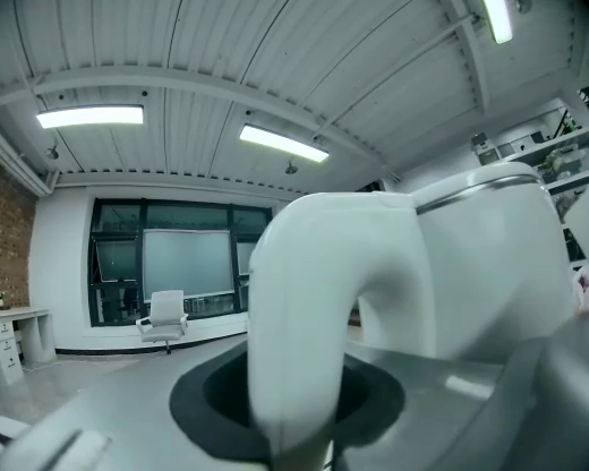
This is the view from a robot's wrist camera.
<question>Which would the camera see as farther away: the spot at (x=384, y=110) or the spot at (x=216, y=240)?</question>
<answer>The spot at (x=216, y=240).</answer>
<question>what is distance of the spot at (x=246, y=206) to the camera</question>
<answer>369 centimetres.</answer>
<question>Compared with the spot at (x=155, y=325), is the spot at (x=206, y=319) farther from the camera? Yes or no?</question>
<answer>Yes.</answer>
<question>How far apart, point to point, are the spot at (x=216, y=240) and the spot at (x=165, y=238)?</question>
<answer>94 centimetres.</answer>
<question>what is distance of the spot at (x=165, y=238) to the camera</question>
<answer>255 centimetres.</answer>
